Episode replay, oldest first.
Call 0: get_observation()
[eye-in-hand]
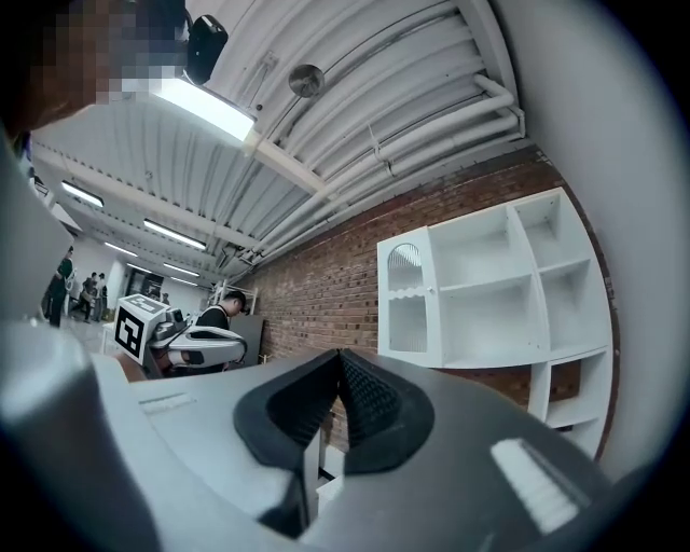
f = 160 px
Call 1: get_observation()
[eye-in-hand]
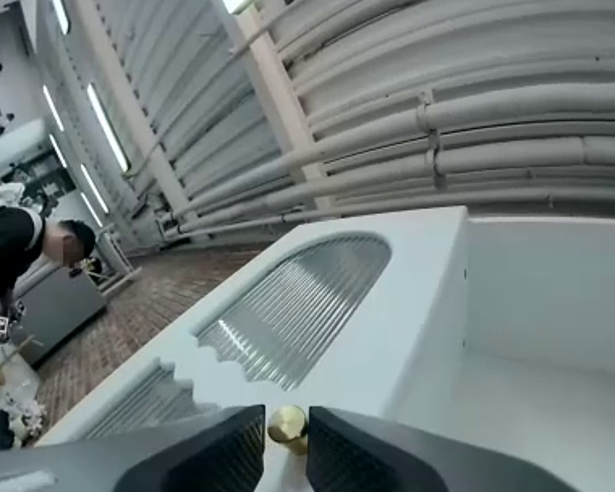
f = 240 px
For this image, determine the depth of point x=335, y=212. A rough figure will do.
4ft
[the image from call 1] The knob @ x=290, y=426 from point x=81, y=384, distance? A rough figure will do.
5ft
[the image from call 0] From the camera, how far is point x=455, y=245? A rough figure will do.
3ft
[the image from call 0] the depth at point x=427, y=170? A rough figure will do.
3ft
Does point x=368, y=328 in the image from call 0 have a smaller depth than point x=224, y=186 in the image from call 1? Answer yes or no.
yes
